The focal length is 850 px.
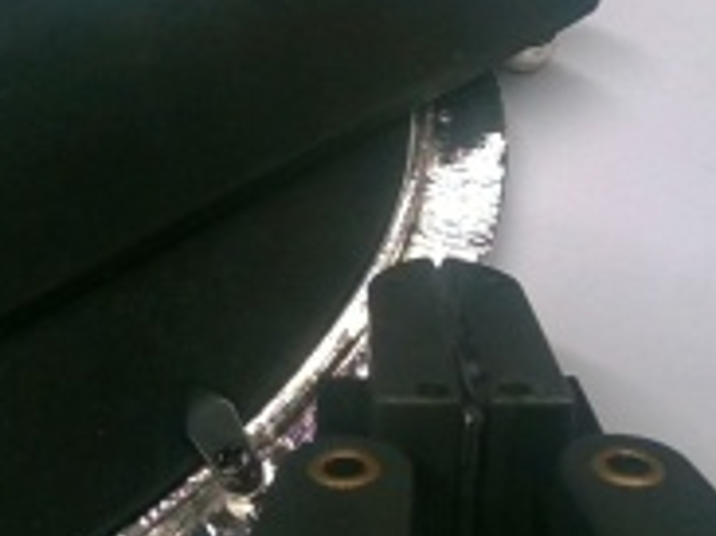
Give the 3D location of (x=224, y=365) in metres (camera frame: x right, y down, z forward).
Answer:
(-0.015, 0.011, 0.096)

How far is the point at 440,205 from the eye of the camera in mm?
113

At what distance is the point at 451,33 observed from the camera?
5.10 inches

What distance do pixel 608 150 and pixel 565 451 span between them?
8.6 centimetres

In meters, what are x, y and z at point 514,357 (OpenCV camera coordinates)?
(0.015, 0.009, 0.080)

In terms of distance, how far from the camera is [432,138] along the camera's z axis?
0.394 feet

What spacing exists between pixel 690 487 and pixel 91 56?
10.6 centimetres

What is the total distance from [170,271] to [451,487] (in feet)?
0.153

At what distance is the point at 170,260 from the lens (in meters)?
0.105

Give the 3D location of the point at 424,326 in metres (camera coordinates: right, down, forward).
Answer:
(0.007, 0.006, 0.087)

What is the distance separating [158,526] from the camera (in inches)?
3.40

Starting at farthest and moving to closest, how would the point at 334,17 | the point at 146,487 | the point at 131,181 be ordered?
the point at 334,17 → the point at 131,181 → the point at 146,487

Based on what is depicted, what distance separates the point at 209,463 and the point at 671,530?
0.155 feet

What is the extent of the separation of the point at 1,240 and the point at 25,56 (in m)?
0.040

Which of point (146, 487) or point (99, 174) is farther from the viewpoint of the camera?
point (99, 174)

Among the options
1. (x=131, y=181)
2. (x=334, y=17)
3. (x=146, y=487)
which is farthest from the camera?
(x=334, y=17)

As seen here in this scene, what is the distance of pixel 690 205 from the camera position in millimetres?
139

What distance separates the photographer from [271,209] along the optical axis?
111 millimetres

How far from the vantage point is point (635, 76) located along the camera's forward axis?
0.510 ft

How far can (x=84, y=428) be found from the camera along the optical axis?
0.304ft

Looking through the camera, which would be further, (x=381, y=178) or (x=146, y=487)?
(x=381, y=178)
